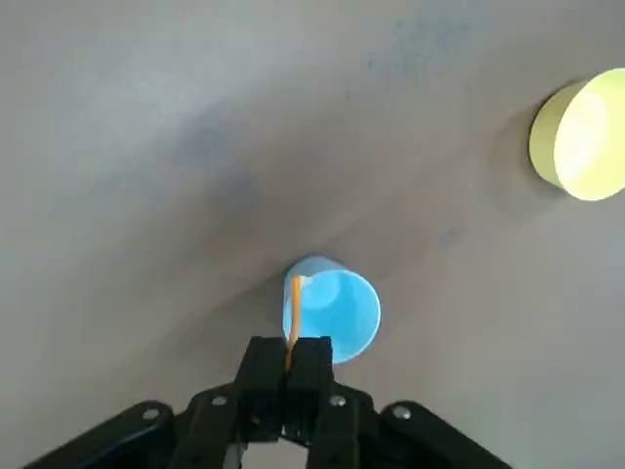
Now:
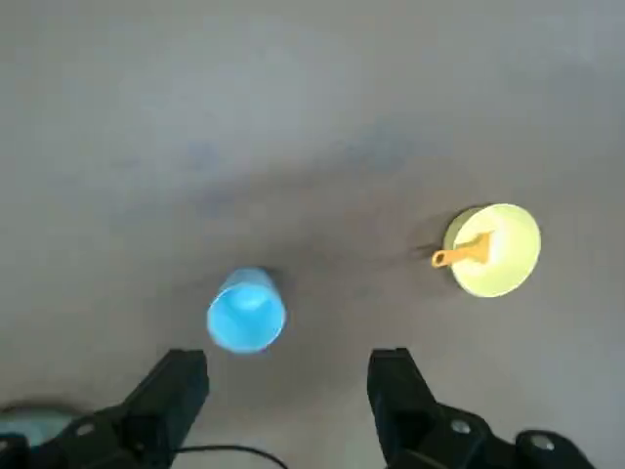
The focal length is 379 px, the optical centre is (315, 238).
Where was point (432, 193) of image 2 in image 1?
[506, 87]
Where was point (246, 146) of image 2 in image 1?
[258, 101]
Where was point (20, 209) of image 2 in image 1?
[3, 282]
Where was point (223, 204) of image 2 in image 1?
[253, 189]
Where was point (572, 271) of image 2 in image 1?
out of view
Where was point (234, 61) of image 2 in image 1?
out of view
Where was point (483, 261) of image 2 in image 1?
[588, 152]
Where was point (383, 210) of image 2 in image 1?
[451, 129]
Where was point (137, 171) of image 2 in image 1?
[130, 183]
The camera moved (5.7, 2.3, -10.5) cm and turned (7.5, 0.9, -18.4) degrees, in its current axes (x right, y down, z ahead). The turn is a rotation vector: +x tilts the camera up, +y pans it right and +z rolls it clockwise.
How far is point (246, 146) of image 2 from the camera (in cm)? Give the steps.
In image 1: (258, 101)
Lens distortion: small
Without the rotation = (258, 101) rotated by (-7.5, -0.9, 18.4) degrees = (291, 143)
Shift in x = 291 − 246 = 45 px
Pixels from centre = 291 − 315 = -24 px
Depth = (focal length × move right − pixels from centre × move ahead) / shift = (379 × 5.7 − (-24) × (-10.5)) / 45 = (2160.3 − 252) / 45 = 1908.3 / 45 = 42.4 cm
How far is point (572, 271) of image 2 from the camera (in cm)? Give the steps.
In image 1: out of view, so can't triangulate
Depth by eye ≈ 53.8 cm
